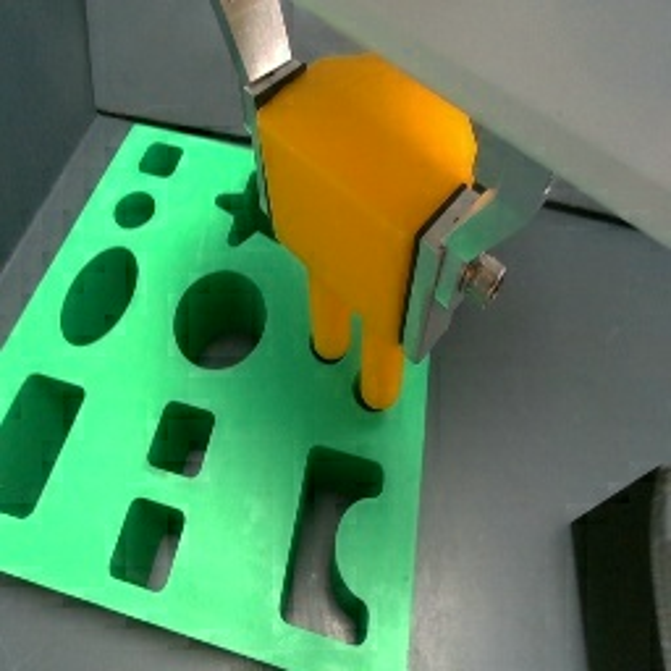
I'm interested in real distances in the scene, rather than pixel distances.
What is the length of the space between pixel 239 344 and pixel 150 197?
0.312ft

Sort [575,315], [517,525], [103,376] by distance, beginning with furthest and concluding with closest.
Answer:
[575,315] > [517,525] > [103,376]

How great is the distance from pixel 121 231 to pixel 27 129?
140mm

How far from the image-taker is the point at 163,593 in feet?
0.571

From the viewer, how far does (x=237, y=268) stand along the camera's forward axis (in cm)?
24.9

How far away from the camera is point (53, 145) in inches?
13.42

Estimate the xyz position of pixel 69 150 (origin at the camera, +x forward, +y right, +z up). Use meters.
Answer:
(0.356, -0.227, 0.122)

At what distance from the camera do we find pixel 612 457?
0.863ft

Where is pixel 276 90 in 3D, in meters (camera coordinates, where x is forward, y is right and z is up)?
(0.145, -0.018, 0.066)

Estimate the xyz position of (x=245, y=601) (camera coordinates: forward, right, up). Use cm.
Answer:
(17.4, -3.5, -8.6)

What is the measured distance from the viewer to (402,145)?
13.0cm

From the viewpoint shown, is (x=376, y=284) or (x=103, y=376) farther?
(x=103, y=376)

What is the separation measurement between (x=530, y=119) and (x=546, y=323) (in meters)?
0.274

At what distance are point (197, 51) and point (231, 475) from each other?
293 mm

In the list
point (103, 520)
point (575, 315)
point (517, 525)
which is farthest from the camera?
point (575, 315)

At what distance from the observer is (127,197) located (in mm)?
273

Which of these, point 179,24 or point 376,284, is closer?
point 376,284

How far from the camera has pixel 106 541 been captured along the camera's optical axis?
0.596 feet

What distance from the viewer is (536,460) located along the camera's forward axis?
26.0 centimetres

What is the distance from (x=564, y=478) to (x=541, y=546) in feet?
0.129

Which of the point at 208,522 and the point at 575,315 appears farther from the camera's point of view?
the point at 575,315

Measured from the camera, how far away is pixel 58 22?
0.338 metres

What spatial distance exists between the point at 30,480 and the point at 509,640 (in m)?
0.267
